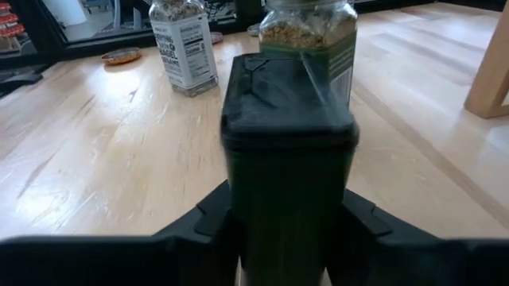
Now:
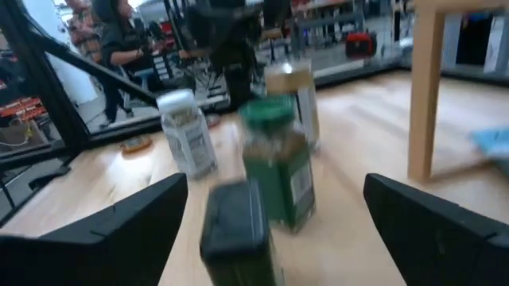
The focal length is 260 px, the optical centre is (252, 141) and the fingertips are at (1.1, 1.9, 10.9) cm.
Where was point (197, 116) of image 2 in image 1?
[197, 10]
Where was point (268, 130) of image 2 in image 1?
[306, 5]
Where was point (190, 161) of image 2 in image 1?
[185, 70]
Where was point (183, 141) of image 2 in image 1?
[177, 41]
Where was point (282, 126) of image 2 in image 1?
[327, 3]
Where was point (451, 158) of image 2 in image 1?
out of view
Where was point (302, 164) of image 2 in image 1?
[345, 65]
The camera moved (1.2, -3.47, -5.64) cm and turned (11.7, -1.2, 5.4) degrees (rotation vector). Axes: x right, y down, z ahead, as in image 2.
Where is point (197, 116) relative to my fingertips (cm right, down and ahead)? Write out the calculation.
Match in image 1: (197, 10)
Lens distortion: small
Corrected for the turn = (197, 10) rotated by (-11.7, 1.2, -5.4) degrees = (198, 76)
Shift in y = 76 - 116 = -40 px
Pixels from centre = 76 - 141 = -65 px
Depth = (focal length * move down - pixels from centre * move ahead) / shift = (260 * (-3.47) - (-65) * (-5.64)) / (-40) = (-902.2 - 366.6) / (-40) = -1268.8 / (-40) = 31.7 cm
Right of the camera = (x - centre x) * depth / focal length = (197 - 252) * 31.7 / 260 = -6.7 cm
Down from the camera = (y - centre y) * depth / focal length = (116 - 141) * 31.7 / 260 = -3.0 cm
Offset = (right, down, depth) - fingertips = (-6.7, -3.0, 31.7) - (1.1, 1.9, 10.9) = (-7.8, -4.9, 20.8) cm
Would closing now pinch that exact spot? no
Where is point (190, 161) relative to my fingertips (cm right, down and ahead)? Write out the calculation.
Match in image 1: (185, 70)
Lens distortion: small
Corrected for the turn = (185, 70) rotated by (-11.7, 1.2, -5.4) degrees = (189, 131)
Shift in y = 131 - 161 = -30 px
Pixels from centre = 131 - 141 = -10 px
Depth = (focal length * move down - pixels from centre * move ahead) / shift = (260 * (-3.47) - (-10) * (-5.64)) / (-30) = (-902.2 - 56.4) / (-30) = -958.6 / (-30) = 32.0 cm
Right of the camera = (x - centre x) * depth / focal length = (190 - 252) * 32.0 / 260 = -7.6 cm
Down from the camera = (y - centre y) * depth / focal length = (161 - 141) * 32.0 / 260 = 2.5 cm
Offset = (right, down, depth) - fingertips = (-7.6, 2.5, 32.0) - (1.1, 1.9, 10.9) = (-8.7, 0.6, 21.1) cm
Would closing now pinch that exact spot? no
